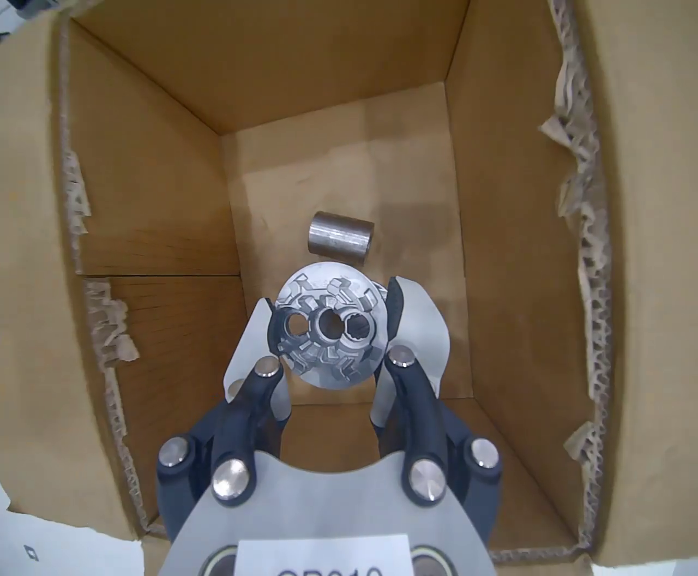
Question: Locate the round toothed metal disc and estimate the distance from the camera (centimetres).
Answer: (327, 332), 12.2cm

Question: Locate the plain metal cylinder with one point.
Answer: (341, 239)

